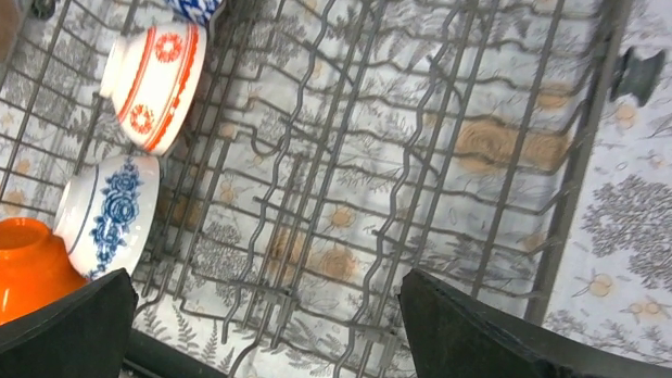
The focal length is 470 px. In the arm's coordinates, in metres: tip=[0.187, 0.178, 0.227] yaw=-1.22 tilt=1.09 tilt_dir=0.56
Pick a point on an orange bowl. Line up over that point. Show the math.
Orange bowl: at (9, 272)
Where the gripper would land: (378, 295)
Error right in the picture ≈ -0.259 m
Error up in the picture ≈ 0.017 m
Picture right, in the arm's axes = (cos(yaw), sin(yaw)) = (cos(-1.22), sin(-1.22)) = (0.344, -0.939)
Picture up, in the arm's axes = (-sin(yaw), cos(yaw)) = (0.939, 0.344)
Move = error right × picture right + error up × picture up = -0.259 × (0.344, -0.939) + 0.017 × (0.939, 0.344) = (-0.073, 0.249) m
Target = tip + move = (0.187, 0.178) + (-0.073, 0.249) = (0.114, 0.427) m
Distance to move = √((-0.073)² + 0.249²) = 0.259 m
Lined up to begin with (within 0.02 m)? 0.259 ≥ 0.02, so no
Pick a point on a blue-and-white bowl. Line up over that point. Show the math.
Blue-and-white bowl: at (105, 212)
Where the gripper would land: (378, 295)
Error right in the picture ≈ -0.175 m
Error up in the picture ≈ 0.058 m
Picture right, in the arm's axes = (cos(yaw), sin(yaw)) = (cos(-1.22), sin(-1.22)) = (0.344, -0.939)
Picture up, in the arm's axes = (-sin(yaw), cos(yaw)) = (0.939, 0.344)
Move = error right × picture right + error up × picture up = -0.175 × (0.344, -0.939) + 0.058 × (0.939, 0.344) = (-0.006, 0.184) m
Target = tip + move = (0.187, 0.178) + (-0.006, 0.184) = (0.181, 0.362) m
Distance to move = √((-0.006)² + 0.184²) = 0.184 m
Lined up to begin with (within 0.02 m)? 0.184 ≥ 0.02, so no
